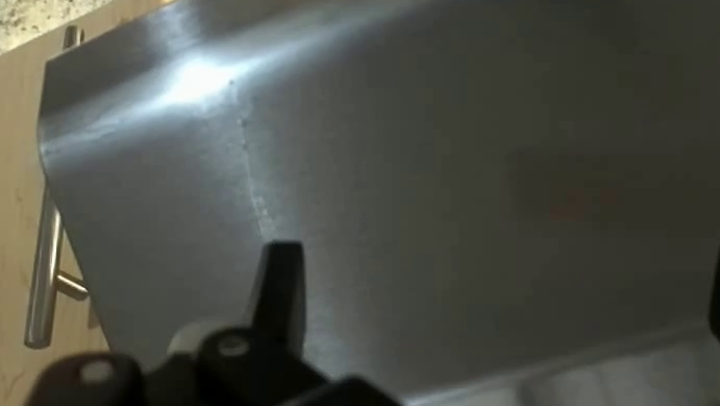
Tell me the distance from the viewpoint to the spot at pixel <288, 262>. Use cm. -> Approx. 14.4 cm
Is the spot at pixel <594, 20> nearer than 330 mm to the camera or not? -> Yes
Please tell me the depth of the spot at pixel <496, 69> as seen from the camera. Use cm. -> Approx. 20.3 cm
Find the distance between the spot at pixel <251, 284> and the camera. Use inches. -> Approx. 10.2 in
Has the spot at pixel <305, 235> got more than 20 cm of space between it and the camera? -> Yes
